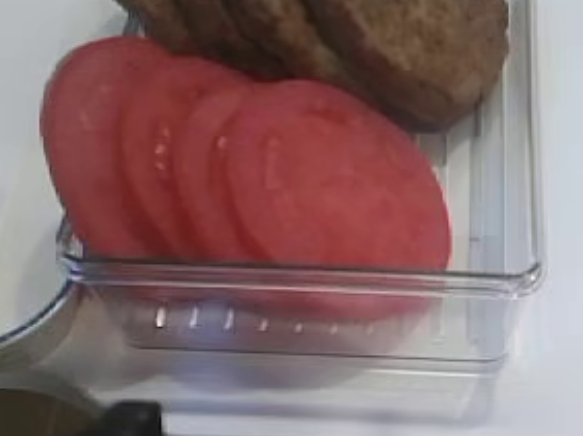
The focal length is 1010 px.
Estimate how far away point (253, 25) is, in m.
0.318
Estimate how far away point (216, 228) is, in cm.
28.0
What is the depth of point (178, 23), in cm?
32.4
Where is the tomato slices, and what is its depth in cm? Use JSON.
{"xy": [244, 178], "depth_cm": 28.7}
